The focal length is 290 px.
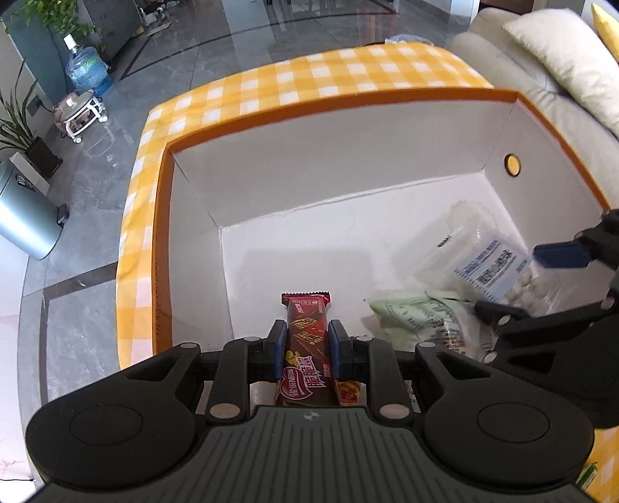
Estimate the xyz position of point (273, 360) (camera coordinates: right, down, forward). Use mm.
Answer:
(-14, 36, 99)

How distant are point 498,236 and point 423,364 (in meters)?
0.176

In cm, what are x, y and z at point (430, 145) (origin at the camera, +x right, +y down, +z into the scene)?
(10.3, -9.8, 22.2)

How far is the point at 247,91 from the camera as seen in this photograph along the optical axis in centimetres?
36.7

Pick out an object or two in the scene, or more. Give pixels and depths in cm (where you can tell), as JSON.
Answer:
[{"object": "white box", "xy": [310, 186], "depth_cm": 24.0}, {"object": "yellow-and-white checked tablecloth", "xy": [317, 81], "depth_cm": 36.1}, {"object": "grey bin", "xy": [23, 217]}, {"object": "dark red chocolate wafer bar", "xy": [308, 350], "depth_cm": 13.6}]

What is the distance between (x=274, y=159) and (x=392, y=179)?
115 mm

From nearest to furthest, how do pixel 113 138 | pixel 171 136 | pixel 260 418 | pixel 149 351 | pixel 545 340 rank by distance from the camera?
1. pixel 260 418
2. pixel 545 340
3. pixel 149 351
4. pixel 171 136
5. pixel 113 138

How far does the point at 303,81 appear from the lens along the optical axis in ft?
1.193

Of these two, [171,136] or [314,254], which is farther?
[171,136]

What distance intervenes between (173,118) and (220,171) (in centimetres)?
26.1

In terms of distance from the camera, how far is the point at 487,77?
485 mm

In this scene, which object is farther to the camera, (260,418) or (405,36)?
(405,36)

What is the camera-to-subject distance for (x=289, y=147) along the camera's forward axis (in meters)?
0.197

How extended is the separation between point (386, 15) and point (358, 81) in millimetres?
1922

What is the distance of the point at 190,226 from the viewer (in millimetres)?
187

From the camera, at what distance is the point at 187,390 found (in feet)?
0.241

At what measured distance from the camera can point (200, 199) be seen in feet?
0.718

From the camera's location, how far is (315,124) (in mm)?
183
